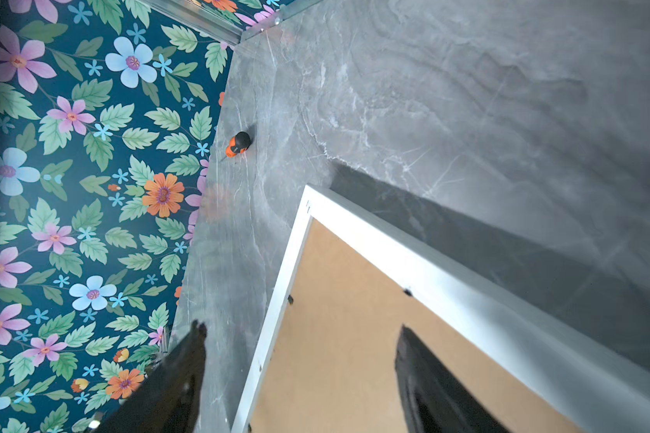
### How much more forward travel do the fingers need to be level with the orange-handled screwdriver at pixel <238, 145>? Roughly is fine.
about 312 mm

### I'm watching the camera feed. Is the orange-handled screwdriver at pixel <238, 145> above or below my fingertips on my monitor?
above

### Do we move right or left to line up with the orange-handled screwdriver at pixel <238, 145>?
left

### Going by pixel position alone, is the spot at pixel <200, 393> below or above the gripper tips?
below

